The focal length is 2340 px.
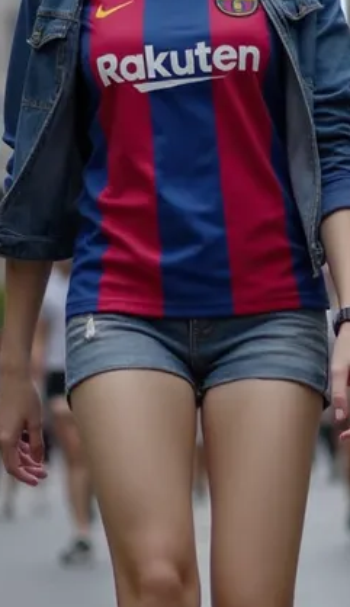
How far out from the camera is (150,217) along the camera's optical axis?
4.01m

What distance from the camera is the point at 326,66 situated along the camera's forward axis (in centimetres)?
418

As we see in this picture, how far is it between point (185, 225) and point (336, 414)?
44cm

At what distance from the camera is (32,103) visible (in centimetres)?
419

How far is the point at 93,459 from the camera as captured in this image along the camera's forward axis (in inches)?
154

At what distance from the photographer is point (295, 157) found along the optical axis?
160 inches

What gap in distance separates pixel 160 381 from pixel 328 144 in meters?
0.54

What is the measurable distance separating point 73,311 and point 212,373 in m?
0.27

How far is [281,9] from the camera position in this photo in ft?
13.5

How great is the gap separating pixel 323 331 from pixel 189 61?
0.53 metres

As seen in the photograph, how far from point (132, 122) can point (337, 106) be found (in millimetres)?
376

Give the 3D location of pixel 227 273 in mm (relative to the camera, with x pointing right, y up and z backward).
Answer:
(89, 51, -4011)

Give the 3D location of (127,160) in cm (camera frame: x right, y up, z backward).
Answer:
(-8, 25, -404)

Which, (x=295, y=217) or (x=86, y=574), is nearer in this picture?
(x=295, y=217)

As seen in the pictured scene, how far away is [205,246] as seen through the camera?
13.1 ft

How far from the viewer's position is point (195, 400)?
4021 millimetres

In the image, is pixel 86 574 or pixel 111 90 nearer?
pixel 111 90

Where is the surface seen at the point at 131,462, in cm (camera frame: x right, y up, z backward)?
(-7, -26, -383)

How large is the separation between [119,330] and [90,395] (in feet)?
0.41

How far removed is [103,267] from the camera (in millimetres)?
4039
